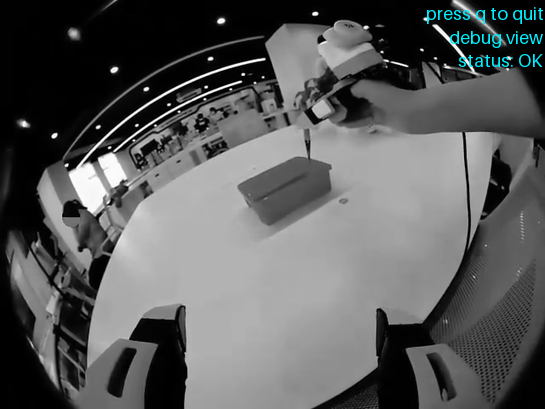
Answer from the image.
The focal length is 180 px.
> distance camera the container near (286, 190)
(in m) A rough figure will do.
0.31
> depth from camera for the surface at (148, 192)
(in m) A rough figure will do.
2.93
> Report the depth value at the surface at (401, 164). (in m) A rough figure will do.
0.37
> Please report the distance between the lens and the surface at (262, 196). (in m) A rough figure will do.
0.40
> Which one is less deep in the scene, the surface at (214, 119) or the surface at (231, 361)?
surface at (231, 361)
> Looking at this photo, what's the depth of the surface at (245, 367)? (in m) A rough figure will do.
0.15
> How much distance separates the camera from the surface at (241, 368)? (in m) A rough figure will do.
0.15
